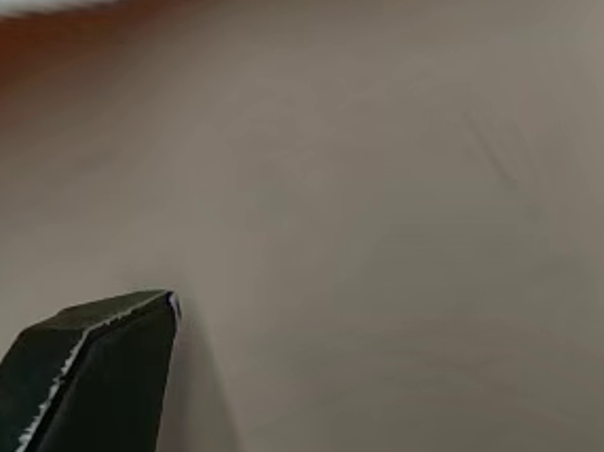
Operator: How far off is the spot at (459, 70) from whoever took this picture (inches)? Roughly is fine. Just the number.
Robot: 5
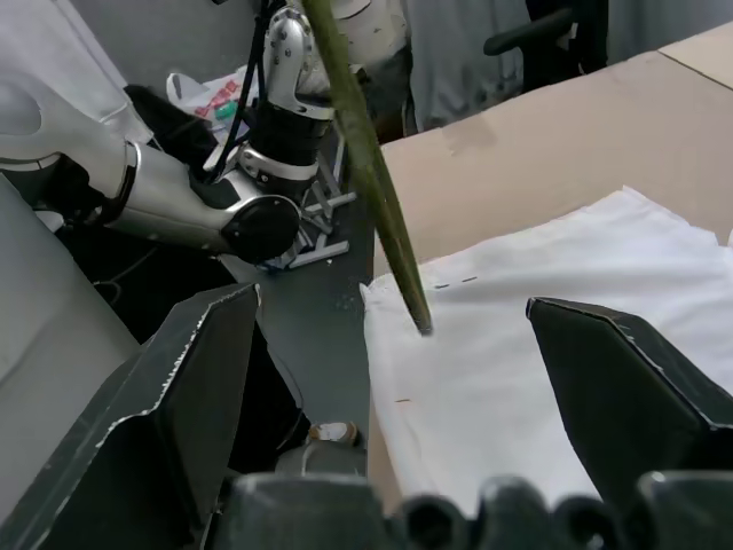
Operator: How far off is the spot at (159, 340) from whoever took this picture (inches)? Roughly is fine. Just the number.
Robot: 3
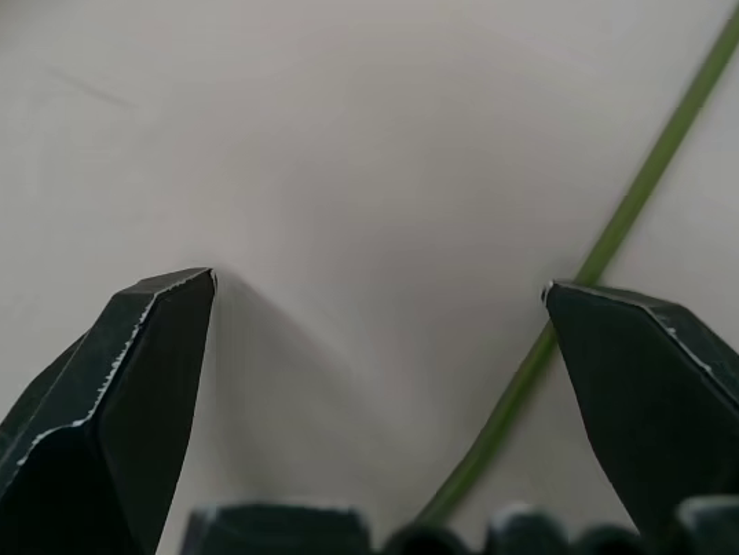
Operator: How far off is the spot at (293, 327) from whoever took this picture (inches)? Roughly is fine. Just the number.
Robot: 4
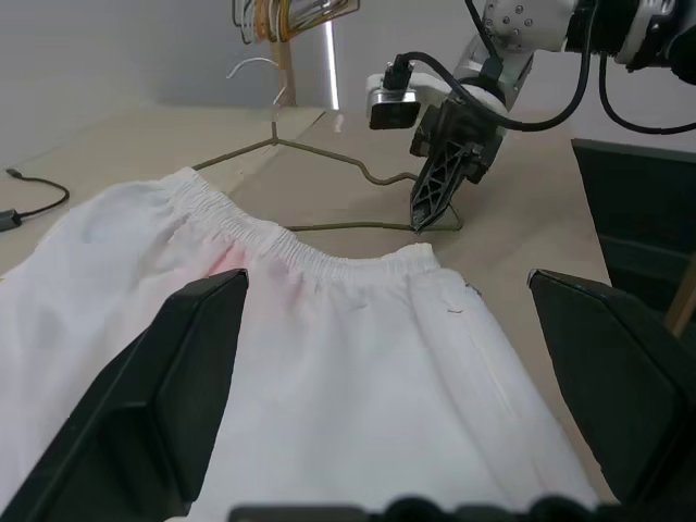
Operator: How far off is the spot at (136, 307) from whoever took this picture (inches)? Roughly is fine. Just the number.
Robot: 11
